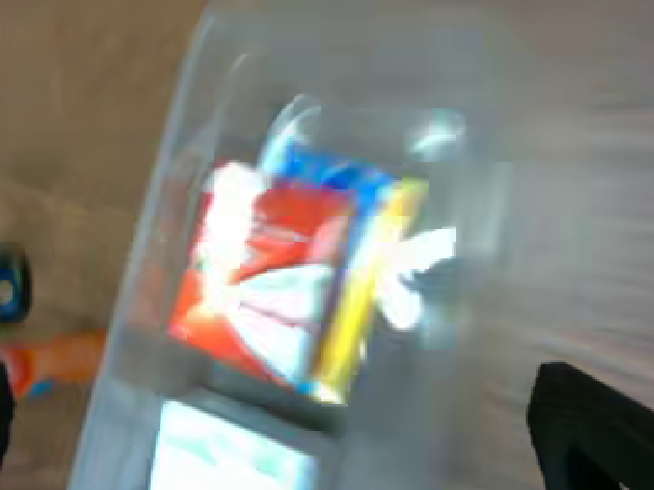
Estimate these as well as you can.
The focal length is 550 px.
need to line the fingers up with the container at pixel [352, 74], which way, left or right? For the container at pixel [352, 74], it's right.
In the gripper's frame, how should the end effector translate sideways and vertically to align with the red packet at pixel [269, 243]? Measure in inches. Move the gripper 0.1 inches right and 2.3 inches down.
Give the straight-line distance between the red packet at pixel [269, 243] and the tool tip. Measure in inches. About 6.6 inches straight-line.
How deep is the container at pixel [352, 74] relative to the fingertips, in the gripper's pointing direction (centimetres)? Around 25.1 centimetres forward.
